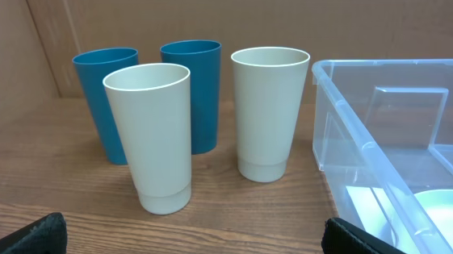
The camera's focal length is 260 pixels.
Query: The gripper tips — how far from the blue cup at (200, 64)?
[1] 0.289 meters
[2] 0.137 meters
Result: [1] 0.289 meters
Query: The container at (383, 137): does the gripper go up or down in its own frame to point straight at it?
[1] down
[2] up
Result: [1] down
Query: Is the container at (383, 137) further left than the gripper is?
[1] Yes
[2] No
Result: [2] No
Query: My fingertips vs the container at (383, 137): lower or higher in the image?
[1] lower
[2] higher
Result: [1] lower
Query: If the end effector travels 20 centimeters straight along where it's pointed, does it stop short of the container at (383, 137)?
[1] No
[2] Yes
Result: [2] Yes
